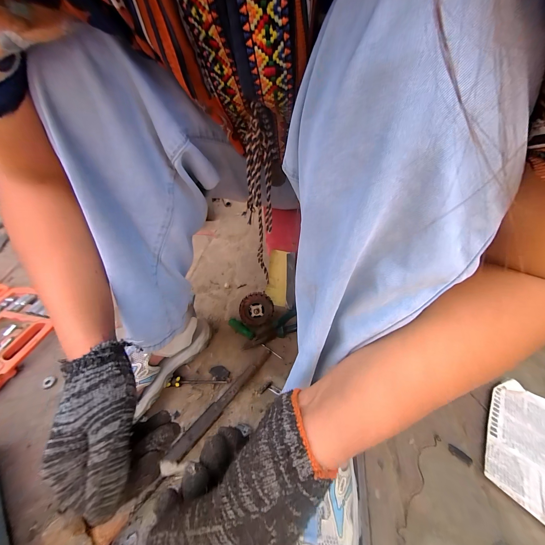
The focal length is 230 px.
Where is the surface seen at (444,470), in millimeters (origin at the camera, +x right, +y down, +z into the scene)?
(256, 294, 348)

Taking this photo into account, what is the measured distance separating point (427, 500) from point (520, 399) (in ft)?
0.83

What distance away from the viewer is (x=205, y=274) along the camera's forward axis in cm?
66.8

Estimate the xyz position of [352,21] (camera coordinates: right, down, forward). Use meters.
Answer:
(0.037, -0.115, 0.107)

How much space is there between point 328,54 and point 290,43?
0.04m

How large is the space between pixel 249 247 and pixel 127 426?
60.3 centimetres

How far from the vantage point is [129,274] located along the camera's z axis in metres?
0.27

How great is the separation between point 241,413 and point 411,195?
42.9cm

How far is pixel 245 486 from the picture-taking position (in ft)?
0.43

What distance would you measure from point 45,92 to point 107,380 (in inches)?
9.11

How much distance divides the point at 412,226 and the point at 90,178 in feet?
0.86

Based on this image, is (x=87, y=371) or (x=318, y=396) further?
(x=87, y=371)

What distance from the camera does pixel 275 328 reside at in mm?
516

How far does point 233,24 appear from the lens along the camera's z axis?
13.4 centimetres

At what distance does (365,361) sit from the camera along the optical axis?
6.75 inches

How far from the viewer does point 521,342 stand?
0.16 m

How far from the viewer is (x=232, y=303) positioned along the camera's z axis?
59.1 cm

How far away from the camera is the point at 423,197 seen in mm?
118

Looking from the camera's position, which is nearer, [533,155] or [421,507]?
[533,155]

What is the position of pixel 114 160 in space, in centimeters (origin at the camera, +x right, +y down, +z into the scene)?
(-14.2, -10.1, 20.9)

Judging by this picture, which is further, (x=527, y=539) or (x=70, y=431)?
(x=527, y=539)

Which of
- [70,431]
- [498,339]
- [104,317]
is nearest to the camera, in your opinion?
[498,339]

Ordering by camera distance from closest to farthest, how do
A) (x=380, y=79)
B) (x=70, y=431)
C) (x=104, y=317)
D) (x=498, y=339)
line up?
(x=380, y=79), (x=498, y=339), (x=70, y=431), (x=104, y=317)
